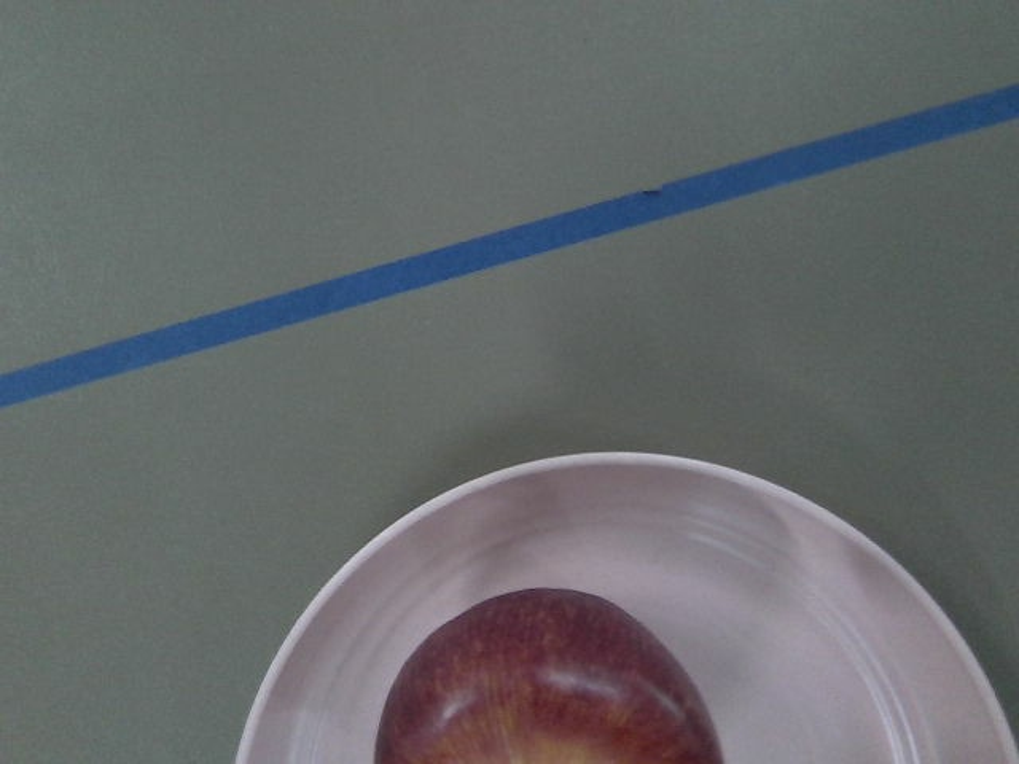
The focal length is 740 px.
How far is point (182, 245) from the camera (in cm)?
22.7
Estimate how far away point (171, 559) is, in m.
0.220
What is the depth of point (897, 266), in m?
0.216
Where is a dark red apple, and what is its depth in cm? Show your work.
Position in the image: (543, 675)
Endpoints: (398, 676), (687, 676)
Apparent size = 687 - 398 = 289 px
Real size ~ 6.2 cm
Depth = focal length * real size / apparent size = 740 * 6.2 / 289 = 15.9 cm
